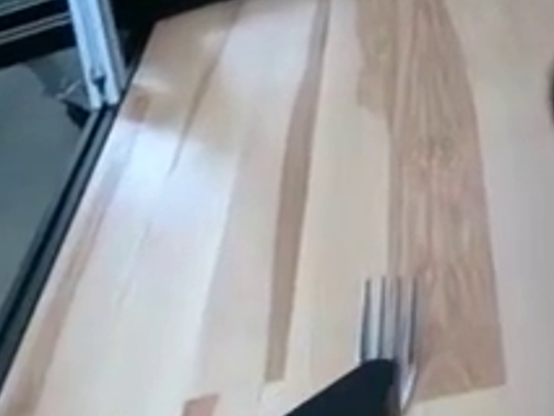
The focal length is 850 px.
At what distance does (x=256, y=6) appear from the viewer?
643 millimetres

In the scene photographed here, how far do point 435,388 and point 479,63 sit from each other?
0.721 ft

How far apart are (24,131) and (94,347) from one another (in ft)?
8.188

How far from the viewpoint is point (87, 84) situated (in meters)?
0.620

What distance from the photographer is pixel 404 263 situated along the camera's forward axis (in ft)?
1.202

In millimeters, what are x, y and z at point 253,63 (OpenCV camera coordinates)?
(-12, -94, 574)

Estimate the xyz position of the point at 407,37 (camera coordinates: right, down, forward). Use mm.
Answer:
(81, -104, 517)

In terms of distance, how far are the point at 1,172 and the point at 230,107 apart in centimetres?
223.0

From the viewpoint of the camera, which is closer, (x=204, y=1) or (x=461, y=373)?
(x=461, y=373)

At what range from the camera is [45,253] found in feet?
1.620

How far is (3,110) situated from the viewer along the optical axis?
117.58 inches

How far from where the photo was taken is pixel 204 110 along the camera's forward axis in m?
0.551

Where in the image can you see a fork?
(401, 344)

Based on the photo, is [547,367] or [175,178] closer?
[547,367]

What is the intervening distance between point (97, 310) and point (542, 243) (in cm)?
22.0

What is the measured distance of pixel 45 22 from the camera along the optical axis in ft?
2.367

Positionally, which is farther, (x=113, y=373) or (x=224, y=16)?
(x=224, y=16)

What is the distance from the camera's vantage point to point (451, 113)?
43.7 centimetres
